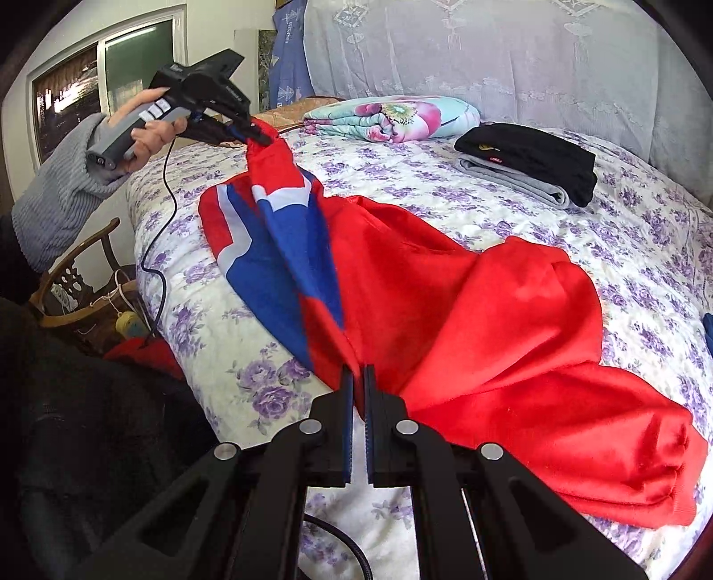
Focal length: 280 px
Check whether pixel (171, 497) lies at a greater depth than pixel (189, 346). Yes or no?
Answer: No.
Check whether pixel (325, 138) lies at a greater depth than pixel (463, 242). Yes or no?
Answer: Yes.
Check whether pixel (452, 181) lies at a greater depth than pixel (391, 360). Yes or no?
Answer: Yes.
